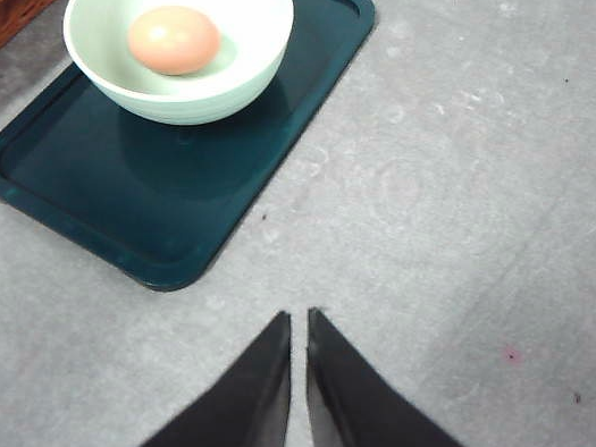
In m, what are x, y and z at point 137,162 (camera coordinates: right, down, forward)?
(-0.102, -0.039, 0.325)

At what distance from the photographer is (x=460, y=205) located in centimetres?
32.0

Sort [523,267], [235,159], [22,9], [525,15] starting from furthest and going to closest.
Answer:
1. [525,15]
2. [22,9]
3. [235,159]
4. [523,267]

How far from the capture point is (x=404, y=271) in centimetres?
30.0

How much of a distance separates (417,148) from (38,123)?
249 millimetres

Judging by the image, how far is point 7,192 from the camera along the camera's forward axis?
30.9 cm

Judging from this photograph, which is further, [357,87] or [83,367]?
[357,87]

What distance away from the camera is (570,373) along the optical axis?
27.8 cm

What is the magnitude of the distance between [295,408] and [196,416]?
0.200 metres

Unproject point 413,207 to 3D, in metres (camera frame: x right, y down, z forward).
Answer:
(0.072, -0.010, 0.319)

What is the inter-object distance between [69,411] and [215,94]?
18.0 centimetres

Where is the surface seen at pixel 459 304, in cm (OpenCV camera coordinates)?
(9.1, 4.6, 29.3)

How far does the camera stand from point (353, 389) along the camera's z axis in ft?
0.287

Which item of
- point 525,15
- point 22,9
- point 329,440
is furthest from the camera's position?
point 525,15

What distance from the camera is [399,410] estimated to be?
0.081m

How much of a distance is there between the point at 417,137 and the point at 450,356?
142 mm

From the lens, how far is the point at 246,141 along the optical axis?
33.3 cm

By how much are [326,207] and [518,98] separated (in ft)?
0.529

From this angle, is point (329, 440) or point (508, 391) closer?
point (329, 440)

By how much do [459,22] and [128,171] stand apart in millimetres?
266

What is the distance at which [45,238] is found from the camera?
30.4 cm

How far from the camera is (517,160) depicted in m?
0.334

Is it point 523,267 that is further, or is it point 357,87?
point 357,87
